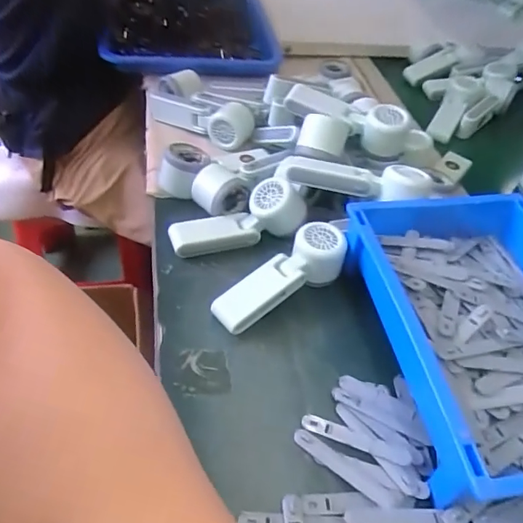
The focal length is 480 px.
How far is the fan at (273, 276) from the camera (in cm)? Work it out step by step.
Opposite edges: (227, 329), (343, 232)
Real size ~ 16.6 cm
Apparent size = sqrt((343 - 227)**2 + (329 - 232)**2) = 151 px
Distance from the camera = focal length * real size / apparent size = 480 * 16.6 / 151 = 52.8 cm
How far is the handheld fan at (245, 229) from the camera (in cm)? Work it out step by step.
Opposite edges: (177, 255), (301, 196)
Real size ~ 16.5 cm
Apparent size = sqrt((301 - 177)**2 + (255 - 196)**2) = 137 px
Distance from the camera = focal length * real size / apparent size = 480 * 16.5 / 137 = 57.8 cm
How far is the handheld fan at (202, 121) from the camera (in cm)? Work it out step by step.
Opposite edges: (150, 111), (255, 125)
Real size ~ 16.1 cm
Apparent size = sqrt((255 - 150)**2 + (125 - 111)**2) = 106 px
Distance from the camera = focal length * real size / apparent size = 480 * 16.1 / 106 = 72.9 cm
